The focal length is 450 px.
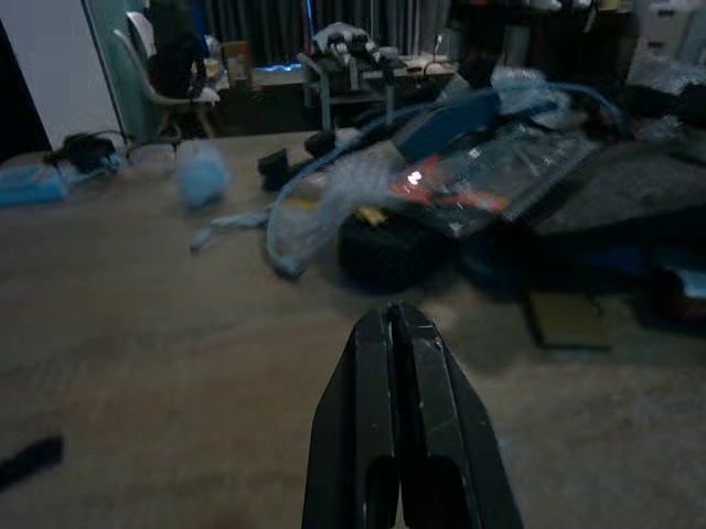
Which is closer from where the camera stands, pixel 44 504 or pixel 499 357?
pixel 44 504

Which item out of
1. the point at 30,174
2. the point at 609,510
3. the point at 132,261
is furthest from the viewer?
the point at 30,174

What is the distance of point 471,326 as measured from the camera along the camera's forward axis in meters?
0.26

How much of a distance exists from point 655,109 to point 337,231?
0.28m

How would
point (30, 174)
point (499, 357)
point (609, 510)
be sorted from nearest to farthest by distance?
1. point (609, 510)
2. point (499, 357)
3. point (30, 174)

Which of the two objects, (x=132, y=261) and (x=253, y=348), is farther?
(x=132, y=261)

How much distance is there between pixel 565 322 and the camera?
0.26 meters

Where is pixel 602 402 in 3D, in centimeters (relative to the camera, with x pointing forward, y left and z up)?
(21.2, -11.4, -6.6)

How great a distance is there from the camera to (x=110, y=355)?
0.800 ft

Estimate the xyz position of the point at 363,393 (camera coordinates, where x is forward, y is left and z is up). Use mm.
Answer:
(76, -1, -22)

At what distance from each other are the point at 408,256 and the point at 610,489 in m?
0.16

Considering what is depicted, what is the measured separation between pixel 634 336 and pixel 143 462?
25.5cm

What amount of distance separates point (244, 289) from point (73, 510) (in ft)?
0.48

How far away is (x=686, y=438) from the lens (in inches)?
7.72

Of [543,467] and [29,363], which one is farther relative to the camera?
[29,363]

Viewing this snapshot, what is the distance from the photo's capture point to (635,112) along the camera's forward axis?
0.38 meters

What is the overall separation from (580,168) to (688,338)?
0.439ft

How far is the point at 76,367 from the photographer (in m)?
0.24

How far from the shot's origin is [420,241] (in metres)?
0.29

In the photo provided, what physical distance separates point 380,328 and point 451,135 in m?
0.32

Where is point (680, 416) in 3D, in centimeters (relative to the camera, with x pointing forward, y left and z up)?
(20.6, -14.6, -7.0)

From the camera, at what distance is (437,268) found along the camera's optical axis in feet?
1.02

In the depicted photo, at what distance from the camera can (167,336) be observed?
0.26 meters
